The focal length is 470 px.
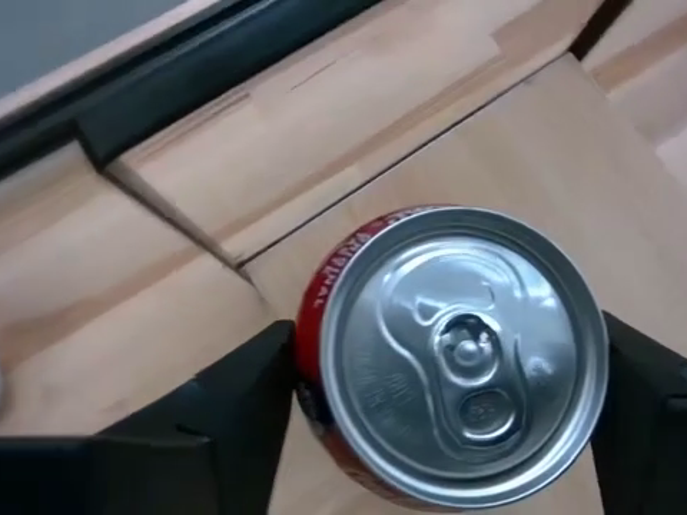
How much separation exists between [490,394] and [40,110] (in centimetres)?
28.5

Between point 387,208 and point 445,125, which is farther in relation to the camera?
point 445,125

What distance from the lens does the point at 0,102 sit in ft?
0.872

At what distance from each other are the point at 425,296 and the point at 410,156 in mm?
155

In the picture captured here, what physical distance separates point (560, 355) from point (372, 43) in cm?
25.4

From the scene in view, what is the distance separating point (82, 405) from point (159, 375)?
0.139 feet

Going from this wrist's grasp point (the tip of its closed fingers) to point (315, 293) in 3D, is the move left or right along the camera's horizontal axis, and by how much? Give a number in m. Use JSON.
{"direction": "left", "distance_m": 0.020}

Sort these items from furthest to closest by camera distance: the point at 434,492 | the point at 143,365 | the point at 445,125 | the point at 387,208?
1. the point at 445,125
2. the point at 143,365
3. the point at 387,208
4. the point at 434,492

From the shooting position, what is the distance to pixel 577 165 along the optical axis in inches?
8.82

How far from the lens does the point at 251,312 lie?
256 mm

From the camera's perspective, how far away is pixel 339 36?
0.285 meters

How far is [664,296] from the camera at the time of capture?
8.36 inches

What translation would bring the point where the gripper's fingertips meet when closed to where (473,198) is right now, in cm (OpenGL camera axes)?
(4.8, 4.9, -11.2)

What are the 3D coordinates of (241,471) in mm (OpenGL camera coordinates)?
(-15, -33, -71)

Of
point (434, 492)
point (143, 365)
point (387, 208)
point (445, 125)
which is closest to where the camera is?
point (434, 492)

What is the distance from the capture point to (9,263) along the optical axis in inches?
10.26

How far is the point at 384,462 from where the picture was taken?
0.075m

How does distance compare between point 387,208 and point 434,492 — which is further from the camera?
point 387,208

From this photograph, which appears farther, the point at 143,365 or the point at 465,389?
the point at 143,365

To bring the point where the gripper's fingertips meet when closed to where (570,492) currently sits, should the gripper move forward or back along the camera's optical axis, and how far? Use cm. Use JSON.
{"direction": "forward", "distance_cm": 8.7}

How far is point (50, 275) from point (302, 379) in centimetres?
23.0

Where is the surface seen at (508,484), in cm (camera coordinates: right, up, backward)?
(2.7, -3.7, -7.3)

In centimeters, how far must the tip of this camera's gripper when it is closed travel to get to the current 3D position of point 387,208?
11.9

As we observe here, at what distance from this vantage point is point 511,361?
7.8 cm

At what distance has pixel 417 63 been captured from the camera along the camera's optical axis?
0.283m

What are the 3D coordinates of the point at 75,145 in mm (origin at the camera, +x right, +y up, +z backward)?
(-155, 65, -274)

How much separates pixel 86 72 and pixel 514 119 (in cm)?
23.6
